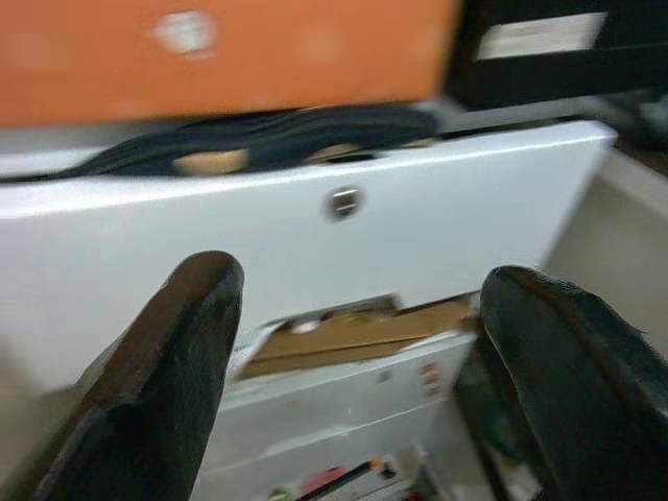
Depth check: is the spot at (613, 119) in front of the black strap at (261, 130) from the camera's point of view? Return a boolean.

false

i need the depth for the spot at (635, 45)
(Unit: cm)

24.7cm

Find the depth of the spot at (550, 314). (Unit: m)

0.075m

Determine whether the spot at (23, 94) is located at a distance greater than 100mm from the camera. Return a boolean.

true

